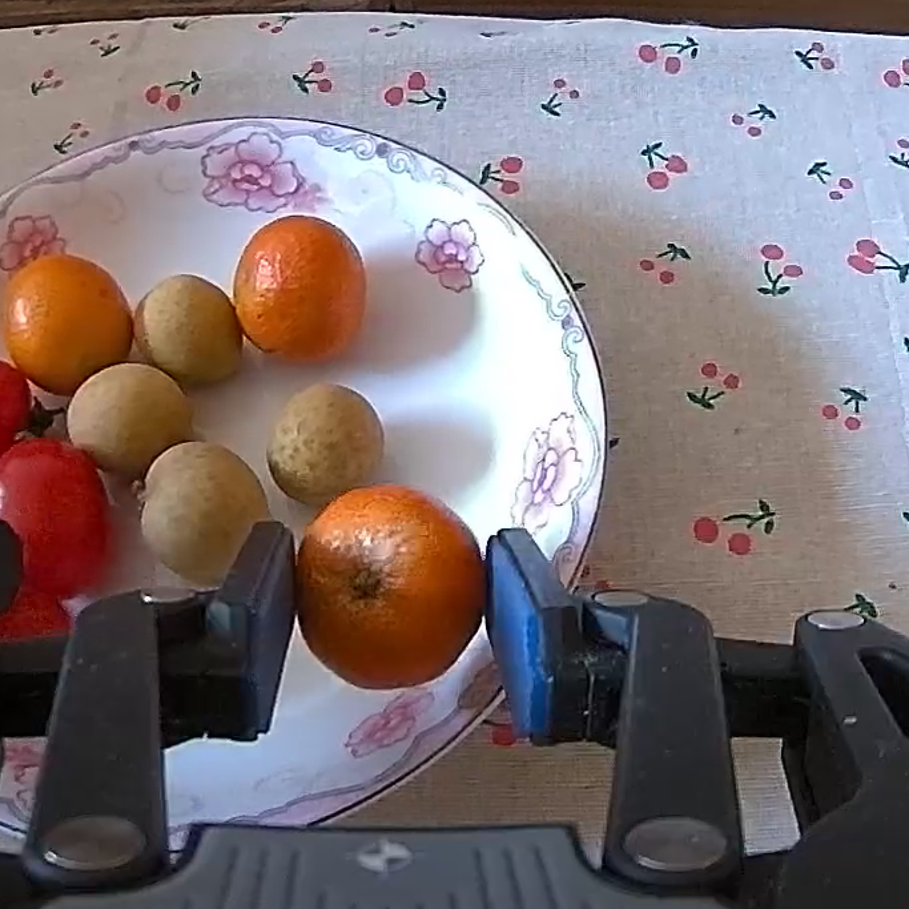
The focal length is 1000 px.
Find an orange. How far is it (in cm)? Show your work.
Pixel: (389, 584)
Edge pixels: (388, 484), (395, 689)
Size in the image = sqrt((395 - 388)^2 + (689 - 484)^2) = 205 px
Actual size: about 3.0 cm
Depth = focal length * actual size / size in the image = 1000 * 3.0 / 205 = 14.6 cm
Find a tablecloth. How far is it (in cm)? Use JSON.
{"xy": [905, 328], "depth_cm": 23.3}
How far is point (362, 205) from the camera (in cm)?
25.4
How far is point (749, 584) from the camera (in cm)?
20.3
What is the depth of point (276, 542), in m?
0.132
